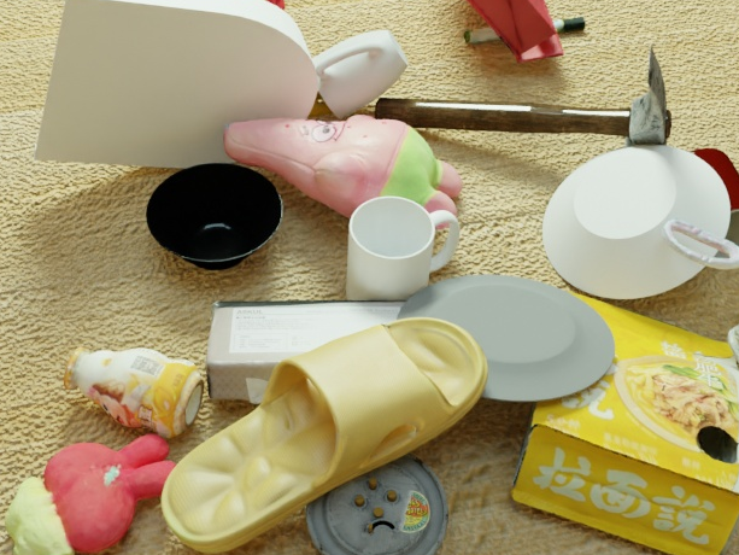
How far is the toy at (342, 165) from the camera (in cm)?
106.0
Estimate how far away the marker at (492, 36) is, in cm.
129.2
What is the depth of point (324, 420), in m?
0.774
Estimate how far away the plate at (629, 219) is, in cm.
102.4
